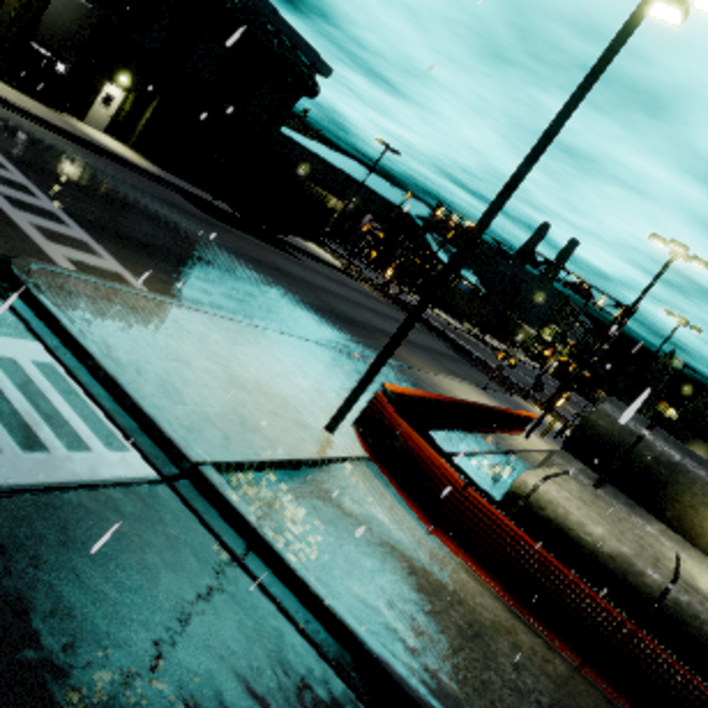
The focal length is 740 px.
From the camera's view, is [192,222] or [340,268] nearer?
[192,222]

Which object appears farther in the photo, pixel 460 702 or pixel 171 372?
pixel 171 372

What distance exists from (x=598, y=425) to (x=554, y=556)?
25.6ft

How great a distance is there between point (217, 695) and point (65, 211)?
1472 cm

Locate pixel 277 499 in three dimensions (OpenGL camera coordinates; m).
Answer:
(-1.24, -2.23, -11.46)

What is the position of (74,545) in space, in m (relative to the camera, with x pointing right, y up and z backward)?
(-2.65, -1.81, -6.70)

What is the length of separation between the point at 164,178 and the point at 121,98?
5.18 meters

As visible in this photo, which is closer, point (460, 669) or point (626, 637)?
point (460, 669)

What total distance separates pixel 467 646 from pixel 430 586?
1008mm

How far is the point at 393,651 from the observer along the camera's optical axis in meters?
9.74

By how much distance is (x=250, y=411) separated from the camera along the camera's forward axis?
12.7 meters

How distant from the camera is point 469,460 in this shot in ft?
73.5

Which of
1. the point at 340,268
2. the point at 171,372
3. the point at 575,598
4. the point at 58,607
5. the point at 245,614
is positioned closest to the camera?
the point at 58,607

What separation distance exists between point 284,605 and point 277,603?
8 cm

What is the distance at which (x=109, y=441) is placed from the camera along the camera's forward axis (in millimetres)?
8903

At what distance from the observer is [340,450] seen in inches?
557

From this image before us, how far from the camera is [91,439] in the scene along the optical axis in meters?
8.63

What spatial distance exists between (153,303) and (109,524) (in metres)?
7.96

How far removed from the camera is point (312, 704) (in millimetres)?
7213

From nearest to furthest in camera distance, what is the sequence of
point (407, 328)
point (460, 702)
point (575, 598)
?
point (460, 702) < point (575, 598) < point (407, 328)

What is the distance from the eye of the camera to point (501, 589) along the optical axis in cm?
1322

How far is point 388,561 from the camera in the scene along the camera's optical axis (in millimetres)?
11748

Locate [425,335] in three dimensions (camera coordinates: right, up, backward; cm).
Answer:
(456, 139, -5351)
